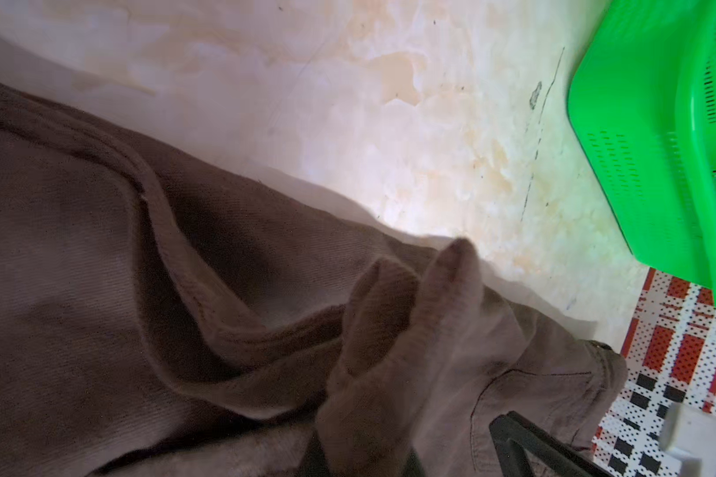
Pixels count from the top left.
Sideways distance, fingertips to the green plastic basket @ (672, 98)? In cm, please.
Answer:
21.9cm right
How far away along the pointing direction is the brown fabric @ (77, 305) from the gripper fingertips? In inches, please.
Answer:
1.4in
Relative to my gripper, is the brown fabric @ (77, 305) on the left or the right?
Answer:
Left
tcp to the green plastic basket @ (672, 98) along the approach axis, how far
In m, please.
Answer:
0.170m
